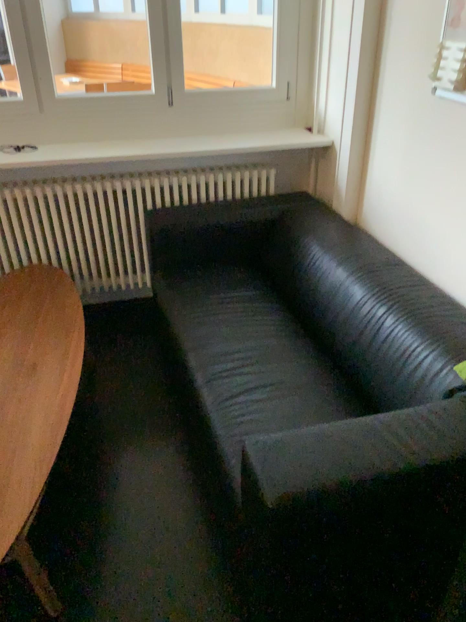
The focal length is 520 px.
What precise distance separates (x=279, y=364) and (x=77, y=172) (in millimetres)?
1491

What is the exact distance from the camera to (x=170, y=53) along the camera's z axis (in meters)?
2.51

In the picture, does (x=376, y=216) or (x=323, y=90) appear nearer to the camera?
(x=376, y=216)

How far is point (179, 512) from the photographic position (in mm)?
1753

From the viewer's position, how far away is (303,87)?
2.62 metres

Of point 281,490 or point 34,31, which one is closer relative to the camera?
point 281,490

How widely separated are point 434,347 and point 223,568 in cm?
91

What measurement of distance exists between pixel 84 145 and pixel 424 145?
1.57 m

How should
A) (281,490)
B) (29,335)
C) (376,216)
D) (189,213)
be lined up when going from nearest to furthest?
(281,490)
(29,335)
(376,216)
(189,213)

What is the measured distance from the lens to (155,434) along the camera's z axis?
2055 mm

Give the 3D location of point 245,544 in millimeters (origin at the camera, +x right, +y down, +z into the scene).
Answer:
(35, 631, 1359)

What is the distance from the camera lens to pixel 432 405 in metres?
1.25

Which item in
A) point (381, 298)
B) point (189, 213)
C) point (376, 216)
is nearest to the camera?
point (381, 298)

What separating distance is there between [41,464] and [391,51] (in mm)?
1843

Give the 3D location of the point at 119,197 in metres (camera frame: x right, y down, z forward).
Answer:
(-0.57, -0.54, 2.62)

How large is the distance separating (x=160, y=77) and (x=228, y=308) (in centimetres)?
128

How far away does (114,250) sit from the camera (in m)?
2.75

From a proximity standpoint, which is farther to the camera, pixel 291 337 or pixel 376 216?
pixel 376 216

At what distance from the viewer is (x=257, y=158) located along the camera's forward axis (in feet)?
9.12

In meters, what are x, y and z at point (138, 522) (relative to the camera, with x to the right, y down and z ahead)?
(-0.31, 0.72, 1.72)

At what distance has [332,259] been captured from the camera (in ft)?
6.49

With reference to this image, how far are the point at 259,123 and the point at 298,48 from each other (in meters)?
0.40

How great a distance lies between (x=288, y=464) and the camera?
1.09 meters
